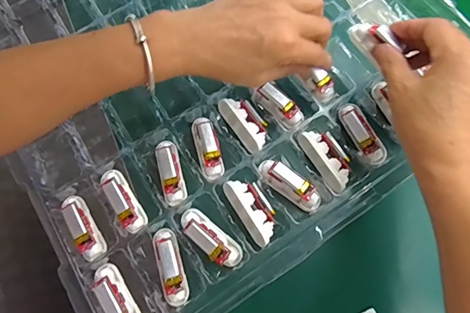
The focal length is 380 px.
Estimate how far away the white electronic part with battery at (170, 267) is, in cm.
32.3
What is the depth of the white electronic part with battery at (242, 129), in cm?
37.3
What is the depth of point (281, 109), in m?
0.362
